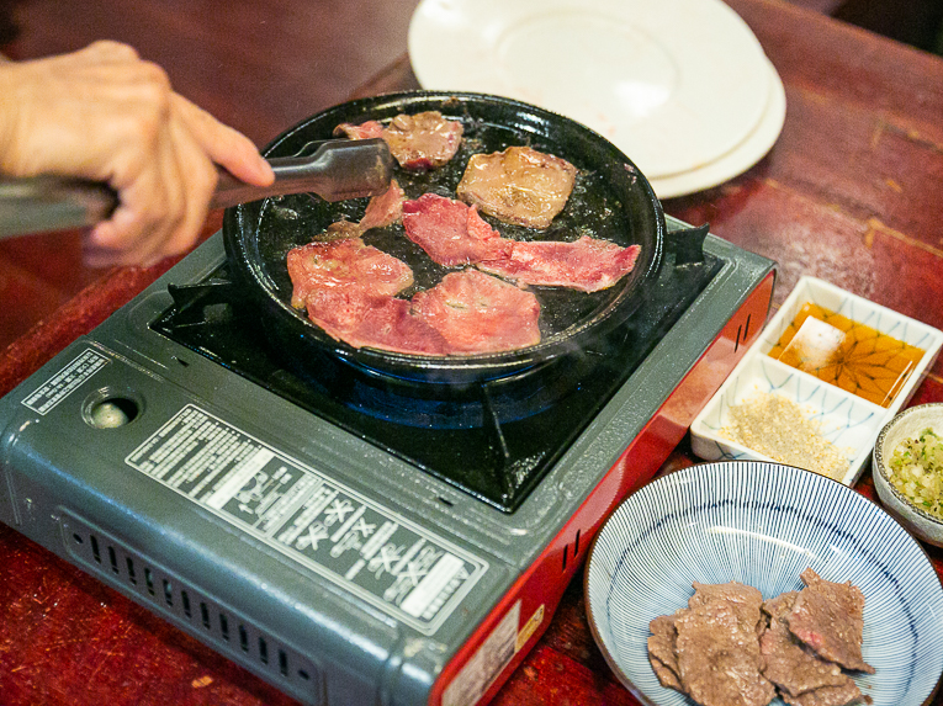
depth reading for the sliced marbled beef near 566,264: 33.2 inches
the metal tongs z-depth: 26.8 inches
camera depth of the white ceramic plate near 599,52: 43.0 inches
